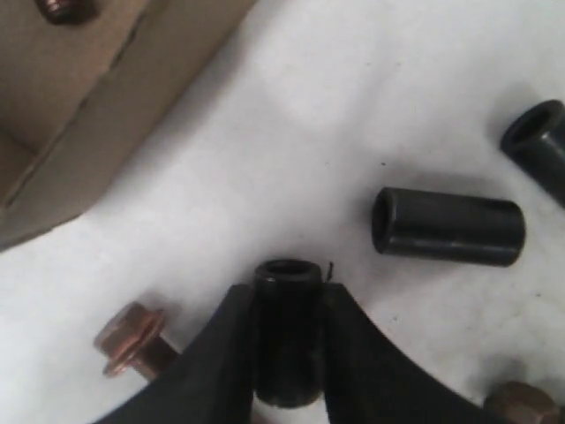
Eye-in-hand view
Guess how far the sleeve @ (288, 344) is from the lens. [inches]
Around 4.1 in.

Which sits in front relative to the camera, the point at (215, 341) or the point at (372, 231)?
The point at (215, 341).

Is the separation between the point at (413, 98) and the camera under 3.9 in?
No.

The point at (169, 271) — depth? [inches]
Around 4.9 in.

